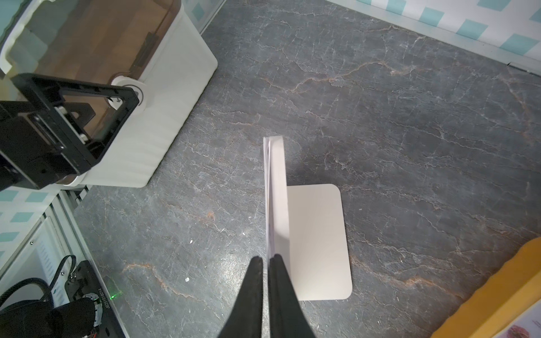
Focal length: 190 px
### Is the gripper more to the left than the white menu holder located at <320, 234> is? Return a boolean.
True

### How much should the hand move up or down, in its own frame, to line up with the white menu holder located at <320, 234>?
Down 5.1 in.

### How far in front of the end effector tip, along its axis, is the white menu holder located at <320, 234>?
6.0 in.

